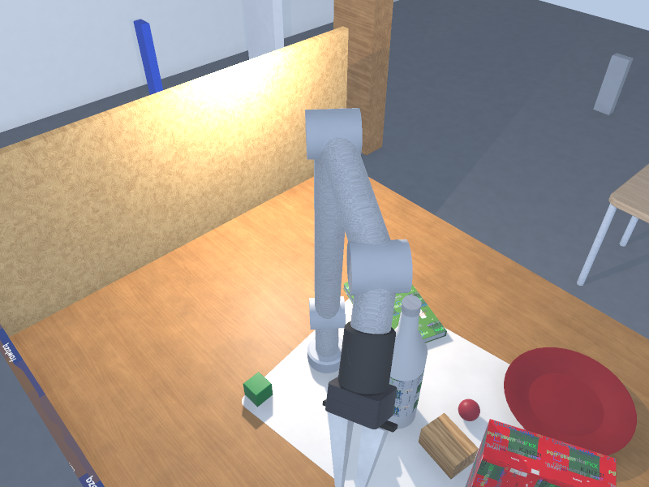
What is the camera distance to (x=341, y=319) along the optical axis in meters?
1.027

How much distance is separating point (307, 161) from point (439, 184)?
60.14 inches

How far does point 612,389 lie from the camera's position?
1073mm

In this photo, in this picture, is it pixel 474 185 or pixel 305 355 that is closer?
pixel 305 355

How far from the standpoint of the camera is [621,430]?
1.007m

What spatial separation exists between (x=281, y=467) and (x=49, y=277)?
63.7 centimetres

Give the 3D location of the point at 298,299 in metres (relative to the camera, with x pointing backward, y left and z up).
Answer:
(-1.268, 0.060, -0.128)

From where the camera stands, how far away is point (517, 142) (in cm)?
327.4

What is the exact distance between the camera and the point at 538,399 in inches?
42.07

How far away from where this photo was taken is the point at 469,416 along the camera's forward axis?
3.333ft

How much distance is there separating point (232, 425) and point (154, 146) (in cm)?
60.5

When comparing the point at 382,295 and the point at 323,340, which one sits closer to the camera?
the point at 382,295

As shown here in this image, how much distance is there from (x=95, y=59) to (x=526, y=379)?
3.371 metres

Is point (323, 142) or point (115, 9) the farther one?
point (115, 9)

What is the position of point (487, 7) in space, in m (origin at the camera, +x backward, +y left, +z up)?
(-4.964, -1.452, 2.093)

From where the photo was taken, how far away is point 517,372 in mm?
1100

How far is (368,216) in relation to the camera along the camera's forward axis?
2.037 ft
